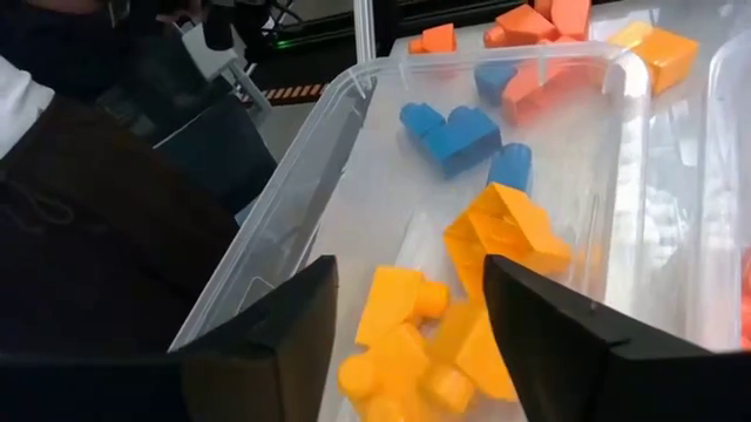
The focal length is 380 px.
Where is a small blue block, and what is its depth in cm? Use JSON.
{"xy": [420, 118], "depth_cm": 39.5}
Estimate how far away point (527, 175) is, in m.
0.322
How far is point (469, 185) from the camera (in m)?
0.369
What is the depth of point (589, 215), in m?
0.310
